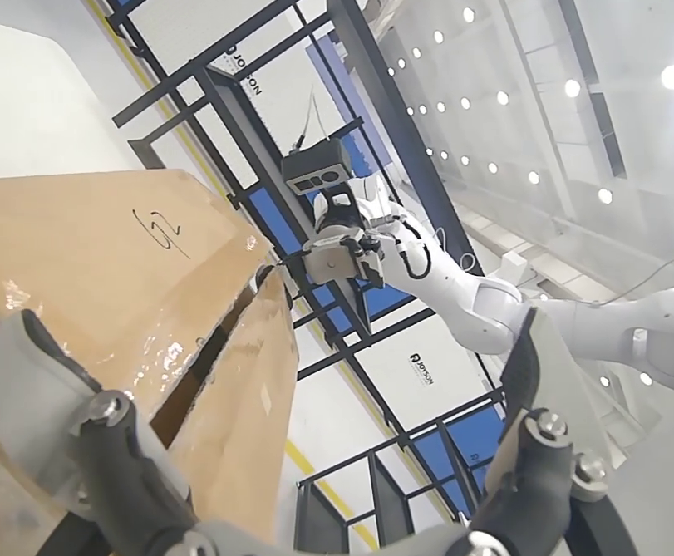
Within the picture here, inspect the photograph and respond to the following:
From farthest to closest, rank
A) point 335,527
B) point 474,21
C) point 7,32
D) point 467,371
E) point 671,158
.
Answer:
1. point 474,21
2. point 671,158
3. point 467,371
4. point 335,527
5. point 7,32

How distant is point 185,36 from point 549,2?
13.085 ft

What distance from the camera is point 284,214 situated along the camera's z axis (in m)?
0.954

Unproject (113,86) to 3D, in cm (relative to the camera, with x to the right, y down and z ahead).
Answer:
(-126.2, -108.5, 222.4)

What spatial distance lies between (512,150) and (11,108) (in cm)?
644.4

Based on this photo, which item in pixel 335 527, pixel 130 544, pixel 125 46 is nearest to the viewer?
pixel 130 544

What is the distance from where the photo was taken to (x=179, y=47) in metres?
2.663

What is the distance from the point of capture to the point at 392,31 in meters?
5.776

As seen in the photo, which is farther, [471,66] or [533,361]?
[471,66]

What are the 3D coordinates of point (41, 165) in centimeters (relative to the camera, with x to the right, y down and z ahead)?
(-34.8, -13.3, 45.8)

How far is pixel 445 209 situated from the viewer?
98.1 centimetres

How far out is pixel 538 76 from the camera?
493.2 centimetres

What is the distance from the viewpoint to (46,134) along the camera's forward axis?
49.6cm

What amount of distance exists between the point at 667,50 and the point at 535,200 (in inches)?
103.16

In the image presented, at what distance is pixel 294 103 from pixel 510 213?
4717mm

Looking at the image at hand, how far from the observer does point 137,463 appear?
69mm

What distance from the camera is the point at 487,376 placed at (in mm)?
3456

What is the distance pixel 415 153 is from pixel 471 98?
5739 millimetres

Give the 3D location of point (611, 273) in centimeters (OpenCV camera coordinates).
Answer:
(369.7, -7.1, 529.1)

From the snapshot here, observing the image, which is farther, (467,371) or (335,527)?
(467,371)

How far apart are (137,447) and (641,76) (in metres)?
5.613

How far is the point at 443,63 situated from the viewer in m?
5.869

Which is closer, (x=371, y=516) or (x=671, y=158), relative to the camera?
(x=371, y=516)
